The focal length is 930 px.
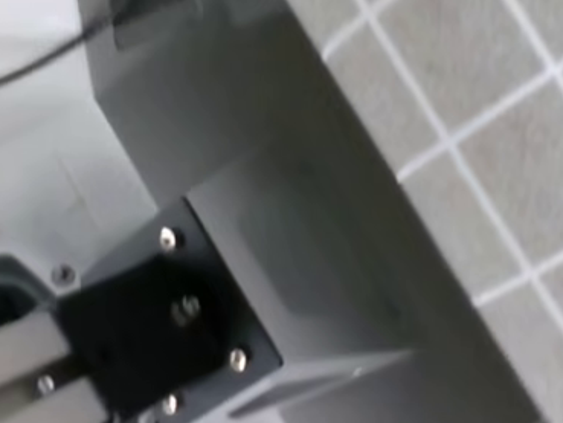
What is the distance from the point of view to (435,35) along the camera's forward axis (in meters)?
0.294

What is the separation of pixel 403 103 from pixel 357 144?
27.9 cm

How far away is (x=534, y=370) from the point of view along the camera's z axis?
12.00 inches

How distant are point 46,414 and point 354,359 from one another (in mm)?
179

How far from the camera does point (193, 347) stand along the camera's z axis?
338 millimetres

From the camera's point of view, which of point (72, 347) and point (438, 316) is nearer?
point (72, 347)

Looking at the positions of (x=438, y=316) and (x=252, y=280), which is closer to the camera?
(x=252, y=280)

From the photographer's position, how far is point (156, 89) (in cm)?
52.1

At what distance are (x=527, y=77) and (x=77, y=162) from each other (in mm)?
296

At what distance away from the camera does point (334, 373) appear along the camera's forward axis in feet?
1.529

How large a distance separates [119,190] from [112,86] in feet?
0.185

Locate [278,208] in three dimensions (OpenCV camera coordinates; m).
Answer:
(-0.001, -0.001, 0.447)

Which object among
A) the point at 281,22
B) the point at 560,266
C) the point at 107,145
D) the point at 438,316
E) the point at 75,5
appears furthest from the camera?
the point at 281,22

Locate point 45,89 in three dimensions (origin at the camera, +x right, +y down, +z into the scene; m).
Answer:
(-0.126, -0.065, 0.497)

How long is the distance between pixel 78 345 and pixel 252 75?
0.297m

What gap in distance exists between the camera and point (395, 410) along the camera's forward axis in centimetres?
51.2

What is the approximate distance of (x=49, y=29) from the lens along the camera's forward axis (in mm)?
469

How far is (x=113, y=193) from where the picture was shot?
50.4cm

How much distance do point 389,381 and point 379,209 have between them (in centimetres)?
10.8

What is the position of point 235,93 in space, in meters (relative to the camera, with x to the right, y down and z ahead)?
(-0.027, -0.071, 0.556)

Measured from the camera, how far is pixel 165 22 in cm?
52.5

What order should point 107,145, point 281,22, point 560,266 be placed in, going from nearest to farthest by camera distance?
point 560,266
point 107,145
point 281,22

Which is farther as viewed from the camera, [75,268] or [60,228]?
[60,228]
